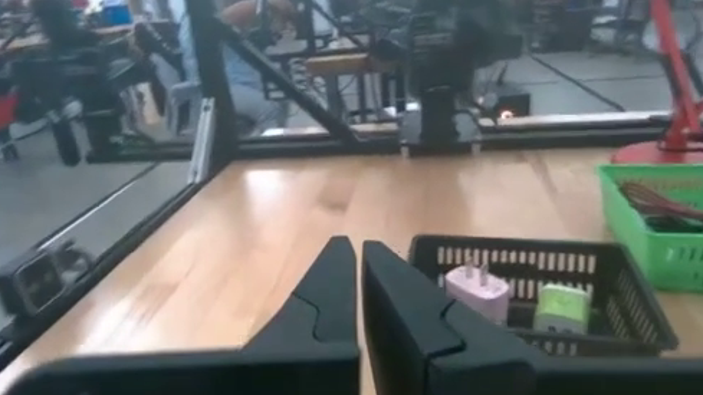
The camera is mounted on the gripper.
Q: What's the range from the camera to the spot at column 495, row 36 in centimeters?
A: Maybe 57.7 centimeters.
Q: Quick one: the spot at column 591, row 246 nearer the lens than the spot at column 334, row 306? Reply YES or NO.
A: NO
Q: How far does the camera sit from the pink cube @ column 476, row 292 in centimeters?
A: Close to 32.9 centimeters.
Q: How far from the camera would you say the spot at column 220, row 276 is in centimeters?
A: Its depth is about 45.4 centimeters.
Q: I want to know how far the spot at column 690, row 292 is from the camera. Answer in centimeters.
A: Approximately 38.3 centimeters.
Q: whats closer to the camera the spot at column 345, row 186 or the spot at column 528, row 282
A: The closer one is the spot at column 528, row 282.
